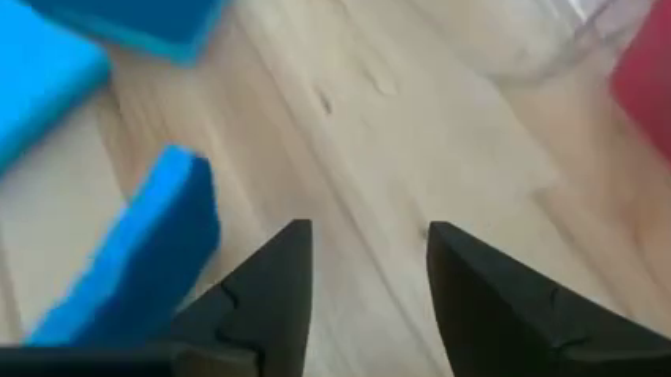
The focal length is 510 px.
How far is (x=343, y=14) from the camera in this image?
27.8 centimetres

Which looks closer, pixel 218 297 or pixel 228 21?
pixel 218 297

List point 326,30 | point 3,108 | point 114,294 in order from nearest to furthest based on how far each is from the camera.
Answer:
point 114,294
point 3,108
point 326,30

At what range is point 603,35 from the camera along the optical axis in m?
0.31

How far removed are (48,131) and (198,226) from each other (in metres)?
0.09

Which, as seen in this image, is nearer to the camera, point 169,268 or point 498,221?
point 169,268

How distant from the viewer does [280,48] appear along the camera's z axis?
25.9 cm

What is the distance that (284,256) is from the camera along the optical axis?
0.09 meters

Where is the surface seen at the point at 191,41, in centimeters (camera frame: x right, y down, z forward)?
(-6.7, -6.8, 23.1)

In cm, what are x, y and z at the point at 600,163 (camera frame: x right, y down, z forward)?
(13.5, -1.3, 26.2)

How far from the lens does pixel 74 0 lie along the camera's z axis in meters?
0.23

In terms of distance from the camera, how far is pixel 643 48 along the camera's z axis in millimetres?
239

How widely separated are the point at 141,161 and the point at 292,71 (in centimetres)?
8.7

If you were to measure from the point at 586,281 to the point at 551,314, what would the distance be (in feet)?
0.62

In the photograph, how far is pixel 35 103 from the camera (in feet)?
0.65

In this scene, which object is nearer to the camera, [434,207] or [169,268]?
[169,268]

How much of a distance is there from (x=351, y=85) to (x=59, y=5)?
14.5cm

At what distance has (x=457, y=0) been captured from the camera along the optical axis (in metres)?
0.31

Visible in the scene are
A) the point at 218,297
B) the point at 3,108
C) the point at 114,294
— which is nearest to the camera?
the point at 218,297

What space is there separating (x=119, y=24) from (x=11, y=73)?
51 millimetres

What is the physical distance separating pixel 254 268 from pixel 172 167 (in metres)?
0.08

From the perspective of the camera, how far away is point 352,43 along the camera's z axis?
27.1 cm

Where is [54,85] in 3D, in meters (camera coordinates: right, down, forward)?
(-0.116, -0.042, 0.204)
